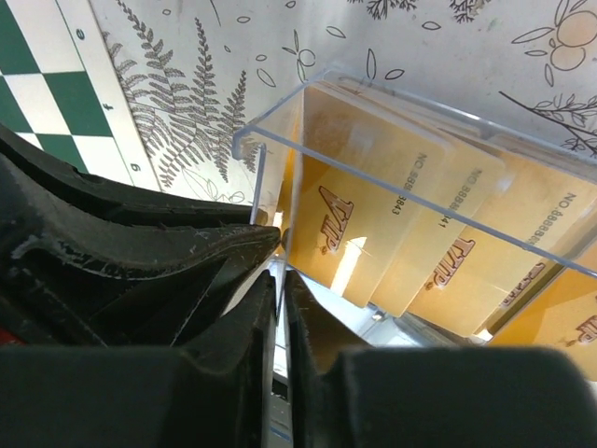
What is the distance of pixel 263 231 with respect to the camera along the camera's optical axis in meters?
0.157

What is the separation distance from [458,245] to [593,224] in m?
0.042

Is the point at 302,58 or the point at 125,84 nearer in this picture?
the point at 302,58

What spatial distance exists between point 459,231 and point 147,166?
17.0 cm

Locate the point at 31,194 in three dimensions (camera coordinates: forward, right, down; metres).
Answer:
(0.068, -0.046, -0.005)

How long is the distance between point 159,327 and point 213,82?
11.1 centimetres

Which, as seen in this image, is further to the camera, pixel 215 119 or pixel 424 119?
pixel 215 119

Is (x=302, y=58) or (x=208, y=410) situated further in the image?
(x=302, y=58)

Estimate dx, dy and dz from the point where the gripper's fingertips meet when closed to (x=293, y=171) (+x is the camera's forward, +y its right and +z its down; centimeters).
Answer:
(0.8, 0.5, -4.0)

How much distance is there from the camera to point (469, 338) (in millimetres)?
186

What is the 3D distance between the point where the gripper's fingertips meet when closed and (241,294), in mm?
27

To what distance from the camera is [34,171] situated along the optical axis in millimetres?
90

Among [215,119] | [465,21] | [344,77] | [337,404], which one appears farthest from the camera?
[215,119]

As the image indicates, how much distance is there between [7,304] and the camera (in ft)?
0.203

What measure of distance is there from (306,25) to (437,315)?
0.433 feet

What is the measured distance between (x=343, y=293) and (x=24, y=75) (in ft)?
0.717

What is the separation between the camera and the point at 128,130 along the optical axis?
0.218 metres

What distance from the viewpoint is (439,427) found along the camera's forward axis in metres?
0.030

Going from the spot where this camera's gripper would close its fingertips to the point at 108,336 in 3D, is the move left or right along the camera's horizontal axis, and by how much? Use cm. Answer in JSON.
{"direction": "left", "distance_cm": 4.1}

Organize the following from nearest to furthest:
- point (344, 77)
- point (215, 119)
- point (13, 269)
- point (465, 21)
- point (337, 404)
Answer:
point (337, 404)
point (13, 269)
point (465, 21)
point (344, 77)
point (215, 119)

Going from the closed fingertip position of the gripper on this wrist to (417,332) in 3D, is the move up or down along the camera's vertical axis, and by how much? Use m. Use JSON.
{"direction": "down", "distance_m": 0.035}

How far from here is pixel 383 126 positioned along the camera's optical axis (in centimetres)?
13.4

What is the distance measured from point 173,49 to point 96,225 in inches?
4.68

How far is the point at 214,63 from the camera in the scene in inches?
6.87

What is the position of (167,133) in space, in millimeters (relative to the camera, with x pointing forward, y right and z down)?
(209, -69, -48)

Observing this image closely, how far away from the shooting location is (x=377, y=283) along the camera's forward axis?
6.88 inches

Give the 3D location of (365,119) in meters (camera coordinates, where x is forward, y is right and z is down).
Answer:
(0.135, 0.022, -0.035)
